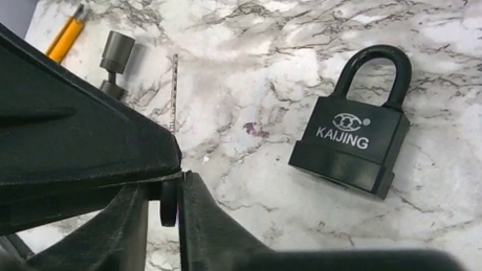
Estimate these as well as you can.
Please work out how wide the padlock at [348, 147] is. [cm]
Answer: around 5.2 cm
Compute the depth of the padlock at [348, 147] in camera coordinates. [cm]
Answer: around 22.9 cm
